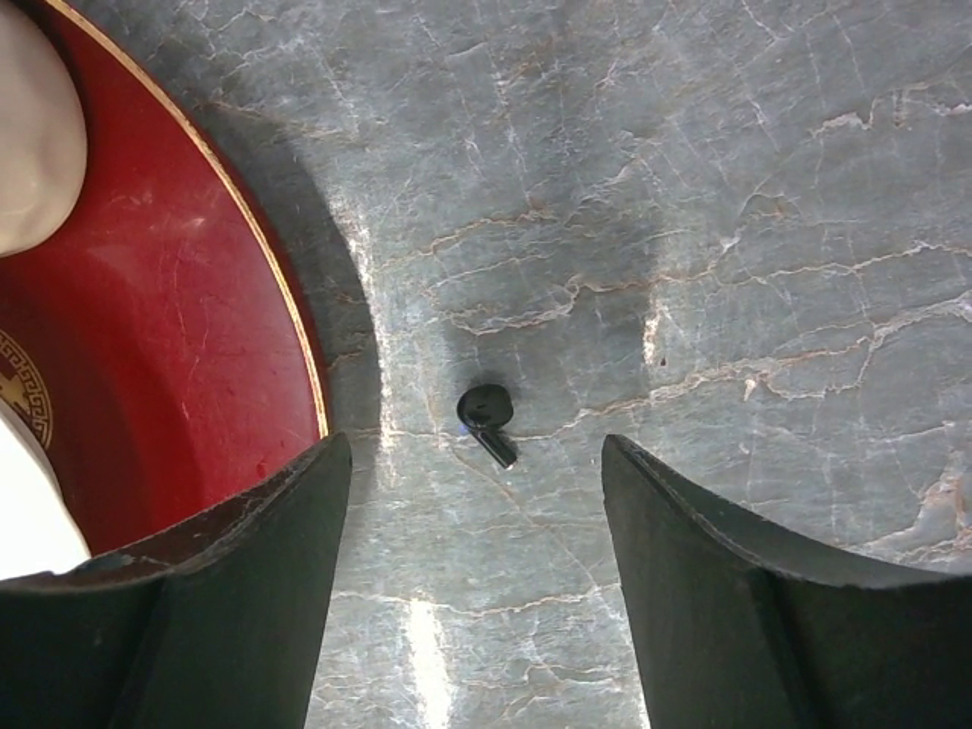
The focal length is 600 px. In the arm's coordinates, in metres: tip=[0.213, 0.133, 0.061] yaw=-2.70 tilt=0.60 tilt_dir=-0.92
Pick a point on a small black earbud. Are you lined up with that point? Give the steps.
Small black earbud: pixel (483, 409)
Where the gripper would land if it went straight down: (496, 391)
Offset right in the picture ≈ -0.003 m
Offset up in the picture ≈ -0.005 m
Picture right, in the arm's axes = (cos(yaw), sin(yaw)) = (cos(-2.70), sin(-2.70)) = (-0.904, -0.427)
Picture up, in the arm's axes = (-sin(yaw), cos(yaw)) = (0.427, -0.904)
Move = offset right × picture right + offset up × picture up = -0.003 × (-0.904, -0.427) + (-0.005) × (0.427, -0.904) = (0.001, 0.006) m
New position = tip + move = (0.213, 0.133) + (0.001, 0.006) = (0.214, 0.139) m
Length of the move = √(0.001² + 0.006²) = 0.006 m
Lined up (within 0.02 m)? 0.006 < 0.02, so yes
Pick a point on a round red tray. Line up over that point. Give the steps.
Round red tray: pixel (160, 371)
Where the gripper would land if it went straight down: (496, 391)
Offset right in the picture ≈ -0.119 m
Offset up in the picture ≈ 0.002 m
Picture right, in the arm's axes = (cos(yaw), sin(yaw)) = (cos(-2.70), sin(-2.70)) = (-0.904, -0.427)
Picture up, in the arm's axes = (-sin(yaw), cos(yaw)) = (0.427, -0.904)
Move = offset right × picture right + offset up × picture up = -0.119 × (-0.904, -0.427) + 0.002 × (0.427, -0.904) = (0.108, 0.049) m
New position = tip + move = (0.213, 0.133) + (0.108, 0.049) = (0.321, 0.182) m
Length of the move = √(0.108² + 0.049²) = 0.119 m
Lined up already (within 0.02 m)? 0.119 ≥ 0.02, so no
